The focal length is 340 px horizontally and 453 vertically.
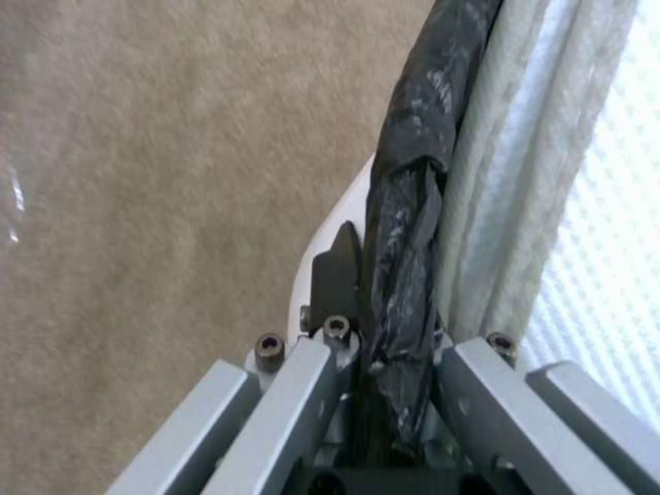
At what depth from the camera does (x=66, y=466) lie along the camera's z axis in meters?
0.33

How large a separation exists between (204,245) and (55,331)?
164mm

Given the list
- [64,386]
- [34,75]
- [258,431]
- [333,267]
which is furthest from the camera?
[34,75]

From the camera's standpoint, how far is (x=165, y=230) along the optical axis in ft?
1.33

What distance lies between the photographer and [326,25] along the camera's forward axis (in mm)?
552

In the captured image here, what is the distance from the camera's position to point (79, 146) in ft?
1.29

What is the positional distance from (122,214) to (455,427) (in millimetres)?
420

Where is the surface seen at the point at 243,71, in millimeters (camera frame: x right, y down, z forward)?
(-125, -188, 483)

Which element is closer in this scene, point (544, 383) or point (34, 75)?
point (544, 383)

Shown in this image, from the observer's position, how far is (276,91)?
1.620 ft

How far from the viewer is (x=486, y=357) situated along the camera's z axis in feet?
0.27

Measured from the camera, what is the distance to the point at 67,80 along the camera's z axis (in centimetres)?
40.7

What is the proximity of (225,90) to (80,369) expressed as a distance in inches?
12.20

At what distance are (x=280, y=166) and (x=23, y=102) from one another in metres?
0.30

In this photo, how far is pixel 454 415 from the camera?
3.40 inches

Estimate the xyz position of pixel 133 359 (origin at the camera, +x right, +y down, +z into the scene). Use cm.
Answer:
(-21.6, 9.5, 36.6)

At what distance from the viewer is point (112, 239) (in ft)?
1.26

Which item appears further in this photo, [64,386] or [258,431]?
[64,386]

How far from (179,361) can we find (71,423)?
0.353 ft

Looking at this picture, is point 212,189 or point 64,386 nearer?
point 64,386

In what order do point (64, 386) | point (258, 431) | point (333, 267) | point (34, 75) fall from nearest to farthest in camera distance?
point (258, 431) → point (333, 267) → point (64, 386) → point (34, 75)

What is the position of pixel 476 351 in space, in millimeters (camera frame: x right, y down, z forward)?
(37, 20, 85)

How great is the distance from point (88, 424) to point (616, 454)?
1.403 feet
